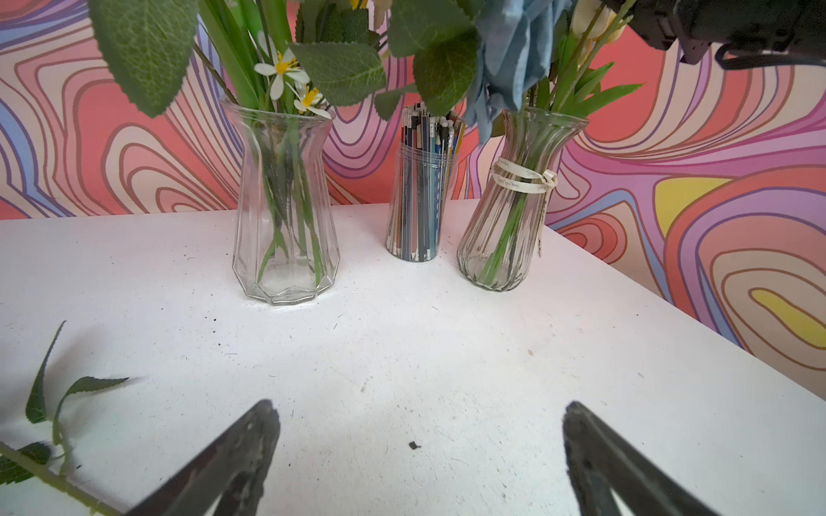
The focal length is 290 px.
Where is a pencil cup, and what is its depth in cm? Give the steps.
Location: (420, 200)
Opposite edges: (409, 261), (428, 151)
Apparent span = sqrt((428 - 409)**2 + (261 - 151)**2) = 112 px
Physical span ~ 14.6 cm
Depth = focal length * physical span / apparent span = 290 * 14.6 / 112 = 37.8 cm
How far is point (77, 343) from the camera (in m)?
0.24
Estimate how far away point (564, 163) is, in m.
0.67
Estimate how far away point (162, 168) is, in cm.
42.2
